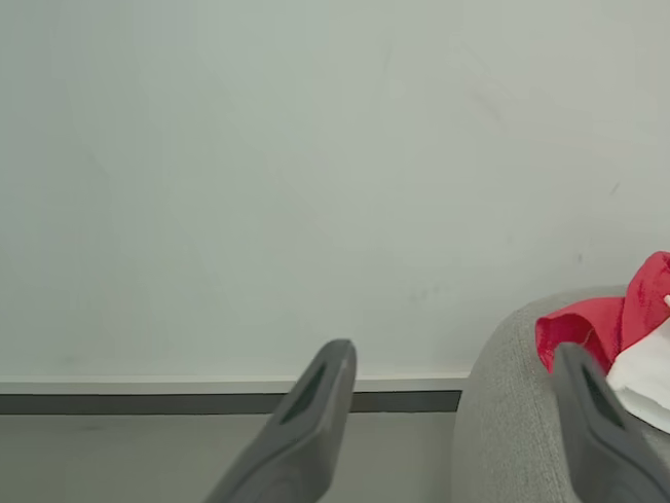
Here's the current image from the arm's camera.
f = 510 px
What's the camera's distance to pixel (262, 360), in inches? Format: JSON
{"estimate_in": 28.9}

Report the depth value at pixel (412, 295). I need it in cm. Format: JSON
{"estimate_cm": 65.7}

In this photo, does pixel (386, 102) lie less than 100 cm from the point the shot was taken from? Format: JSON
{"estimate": true}

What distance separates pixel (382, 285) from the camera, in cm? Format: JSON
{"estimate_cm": 65.7}

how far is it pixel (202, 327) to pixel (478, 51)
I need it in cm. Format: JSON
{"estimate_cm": 48.6}

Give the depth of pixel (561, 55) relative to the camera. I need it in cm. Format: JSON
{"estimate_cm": 51.3}

